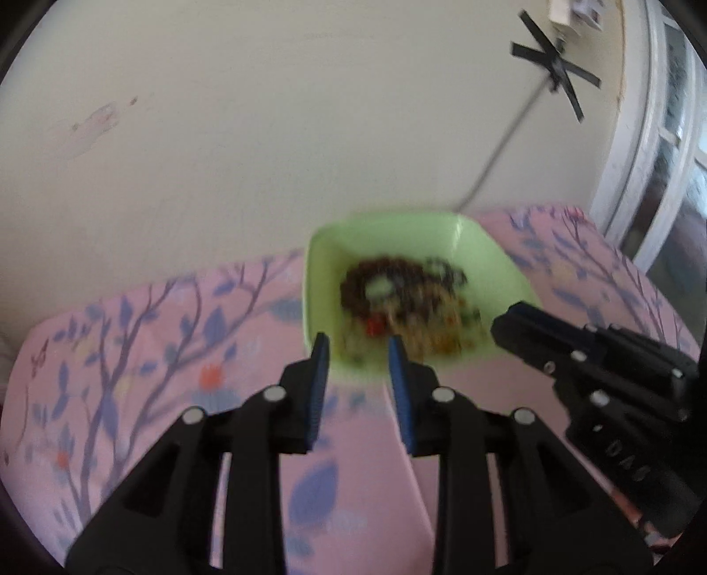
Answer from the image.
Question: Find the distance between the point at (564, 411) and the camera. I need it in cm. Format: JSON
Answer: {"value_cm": 15.4}

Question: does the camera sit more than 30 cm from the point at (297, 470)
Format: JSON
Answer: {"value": false}

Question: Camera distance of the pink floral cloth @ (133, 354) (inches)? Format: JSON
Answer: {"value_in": 8.0}

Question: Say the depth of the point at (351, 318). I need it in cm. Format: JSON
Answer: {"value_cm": 22.9}

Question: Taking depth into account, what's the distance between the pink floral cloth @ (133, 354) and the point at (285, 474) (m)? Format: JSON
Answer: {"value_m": 0.201}

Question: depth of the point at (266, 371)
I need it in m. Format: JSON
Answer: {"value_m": 0.201}

